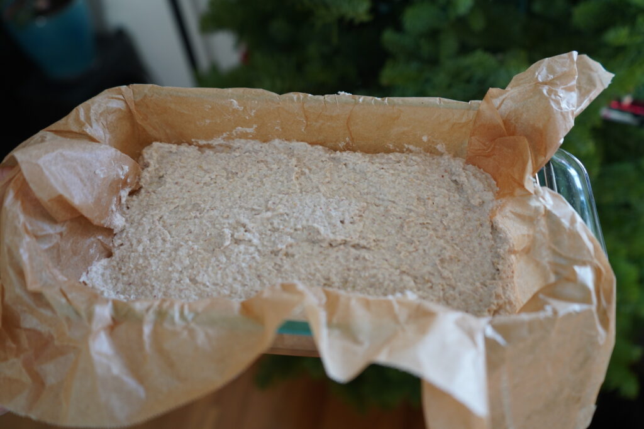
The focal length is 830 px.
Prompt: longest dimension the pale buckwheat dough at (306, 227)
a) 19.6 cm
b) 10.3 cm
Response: a) 19.6 cm

